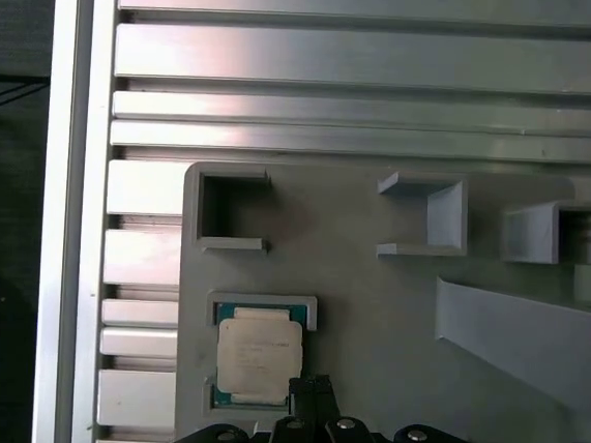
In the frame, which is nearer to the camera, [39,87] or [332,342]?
[332,342]

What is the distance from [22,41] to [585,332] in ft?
4.60

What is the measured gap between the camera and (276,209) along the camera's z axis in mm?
227

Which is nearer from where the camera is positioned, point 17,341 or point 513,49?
point 513,49

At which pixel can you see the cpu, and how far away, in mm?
(259,357), 206 mm

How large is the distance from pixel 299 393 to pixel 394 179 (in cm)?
10.6

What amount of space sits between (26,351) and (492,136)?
1211 millimetres

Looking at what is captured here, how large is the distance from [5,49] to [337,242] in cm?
130.1

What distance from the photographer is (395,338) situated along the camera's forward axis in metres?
0.22

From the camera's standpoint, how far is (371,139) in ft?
0.78

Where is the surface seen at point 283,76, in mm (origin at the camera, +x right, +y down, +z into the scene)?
(-7, -83, 238)

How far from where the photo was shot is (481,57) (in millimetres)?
241

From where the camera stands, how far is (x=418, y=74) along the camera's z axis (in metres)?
0.24

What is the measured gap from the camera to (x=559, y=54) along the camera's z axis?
9.51 inches

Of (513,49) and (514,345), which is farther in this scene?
(513,49)

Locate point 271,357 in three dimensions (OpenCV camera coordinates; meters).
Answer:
(-0.012, 0.069, 0.206)

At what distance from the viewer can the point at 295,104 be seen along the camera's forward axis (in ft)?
0.78

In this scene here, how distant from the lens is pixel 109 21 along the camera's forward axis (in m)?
0.24
